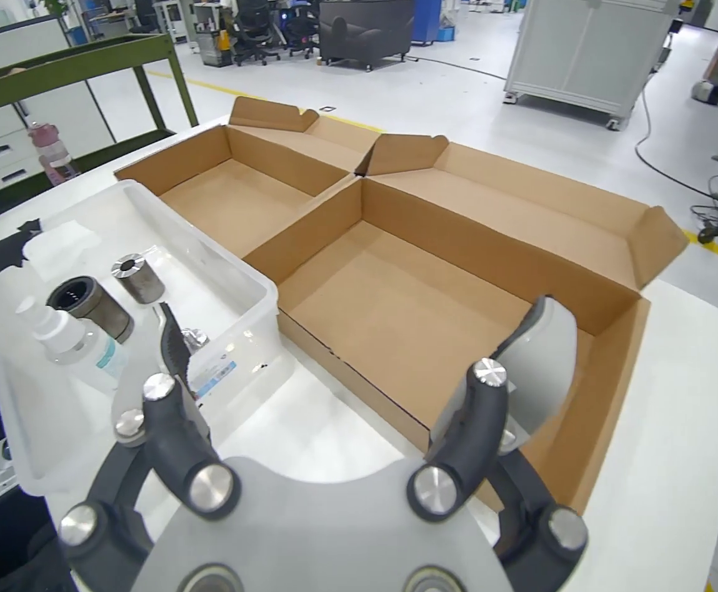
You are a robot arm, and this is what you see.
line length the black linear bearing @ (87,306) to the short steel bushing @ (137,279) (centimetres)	6.1
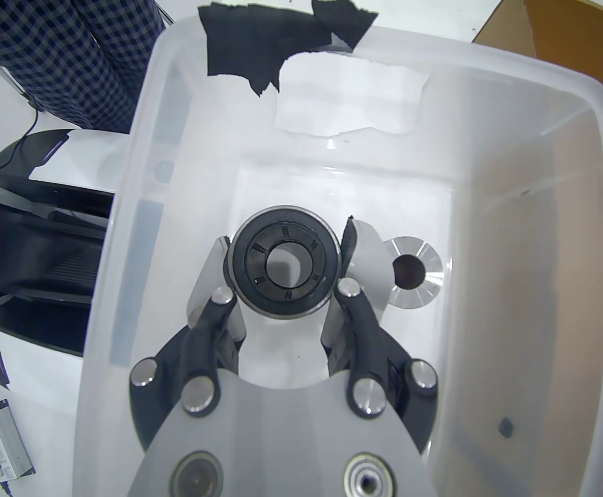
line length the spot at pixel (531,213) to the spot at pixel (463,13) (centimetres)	22.7
